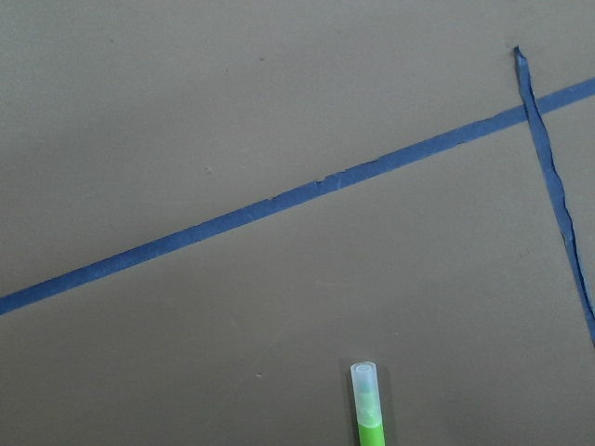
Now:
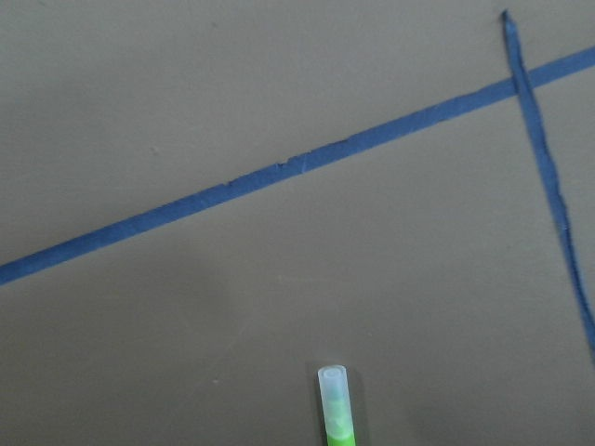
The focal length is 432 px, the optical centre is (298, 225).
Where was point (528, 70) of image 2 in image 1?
[537, 98]
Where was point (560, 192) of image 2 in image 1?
[566, 206]
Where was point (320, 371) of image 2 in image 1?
[352, 366]
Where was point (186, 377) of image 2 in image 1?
[232, 371]
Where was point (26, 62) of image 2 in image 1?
[97, 93]
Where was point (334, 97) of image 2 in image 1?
[366, 122]
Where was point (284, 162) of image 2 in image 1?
[322, 179]
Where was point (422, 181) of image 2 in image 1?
[444, 197]
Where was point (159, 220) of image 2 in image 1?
[211, 231]
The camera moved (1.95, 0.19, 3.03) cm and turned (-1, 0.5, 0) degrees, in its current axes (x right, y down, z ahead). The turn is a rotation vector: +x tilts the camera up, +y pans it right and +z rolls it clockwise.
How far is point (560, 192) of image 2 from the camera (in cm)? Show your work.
In image 1: (566, 206)
Lens distortion: small
Without the rotation = (566, 206) rotated by (1, -0.5, 0) degrees = (561, 199)
Disparity in y = 199 - 192 = 7 px, too small to triangulate
Depth ≈ 24.1 cm
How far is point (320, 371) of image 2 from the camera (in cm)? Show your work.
In image 1: (352, 366)
Lens distortion: small
Without the rotation = (352, 366) rotated by (1, -0.5, 0) degrees = (348, 358)
Disparity in x = 348 - 320 = 28 px
Pixels from centre = 348 - 298 = 50 px
Depth = (focal length · move right - pixels from centre · move ahead) / disparity = (432 · 1.95 - 50 · 3.03) / 28 = (842.4 - 151.5) / 28 = 690.9 / 28 = 24.7 cm
